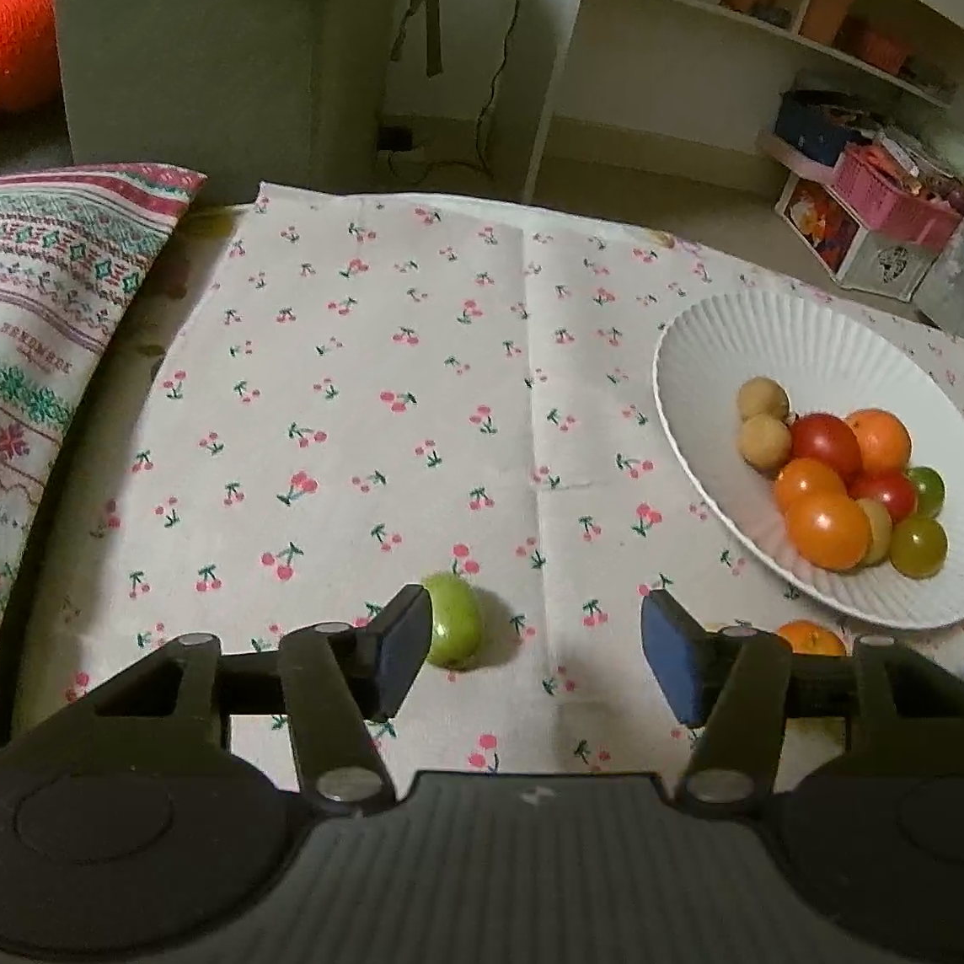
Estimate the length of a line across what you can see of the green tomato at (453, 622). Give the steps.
Physical span ~ 3.4 cm
Opposite edges: (451, 573), (456, 670)
Apparent span = sqrt((456 - 451)**2 + (670 - 573)**2) = 97 px
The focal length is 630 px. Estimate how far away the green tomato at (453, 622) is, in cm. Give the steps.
Depth = focal length * physical span / apparent span = 630 * 3.4 / 97 = 22.1 cm
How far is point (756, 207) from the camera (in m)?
1.337
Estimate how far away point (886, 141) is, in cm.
99.6
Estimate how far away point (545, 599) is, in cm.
24.2
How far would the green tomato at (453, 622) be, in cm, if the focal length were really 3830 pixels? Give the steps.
Depth = focal length * physical span / apparent span = 3830 * 3.4 / 97 = 134.2 cm
